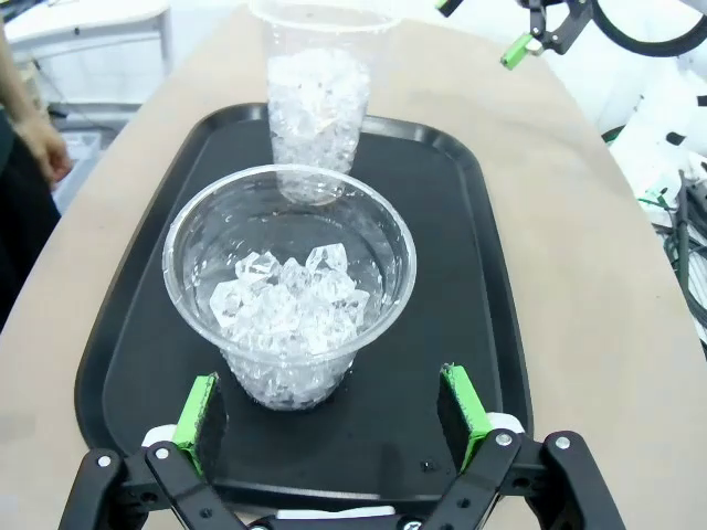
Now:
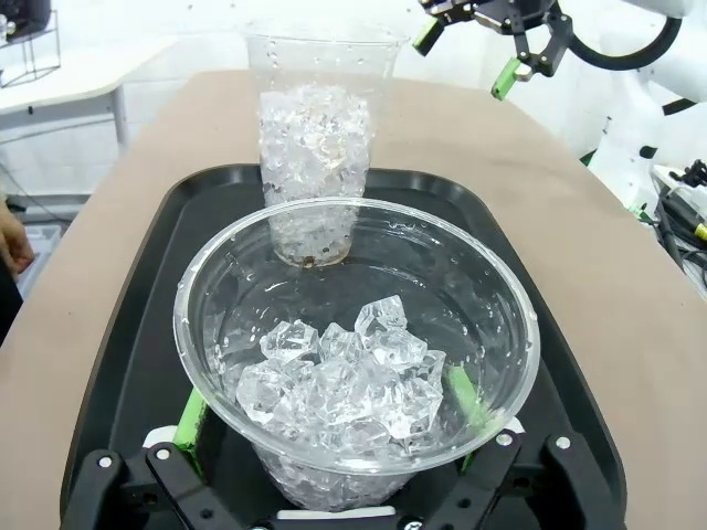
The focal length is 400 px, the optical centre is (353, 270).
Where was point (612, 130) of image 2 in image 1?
[642, 110]
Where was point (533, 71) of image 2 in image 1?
[543, 47]
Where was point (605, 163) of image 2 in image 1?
[631, 141]
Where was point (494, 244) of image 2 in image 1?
[477, 203]
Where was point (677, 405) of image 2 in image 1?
[618, 388]
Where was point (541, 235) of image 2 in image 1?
[530, 202]
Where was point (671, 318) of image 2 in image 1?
[640, 305]
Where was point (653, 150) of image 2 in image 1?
[680, 138]
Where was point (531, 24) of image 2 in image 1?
[552, 1]
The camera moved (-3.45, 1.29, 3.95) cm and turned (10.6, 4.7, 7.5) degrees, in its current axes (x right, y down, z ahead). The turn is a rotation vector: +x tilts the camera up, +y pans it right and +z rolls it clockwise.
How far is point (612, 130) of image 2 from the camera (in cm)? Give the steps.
Same point in image 1: (642, 110)
Lens distortion: too large to triangulate
Depth by eye ≈ 59.5 cm
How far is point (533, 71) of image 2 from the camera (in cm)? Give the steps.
Same point in image 1: (543, 47)
Lens distortion: too large to triangulate
Depth by eye ≈ 29.4 cm
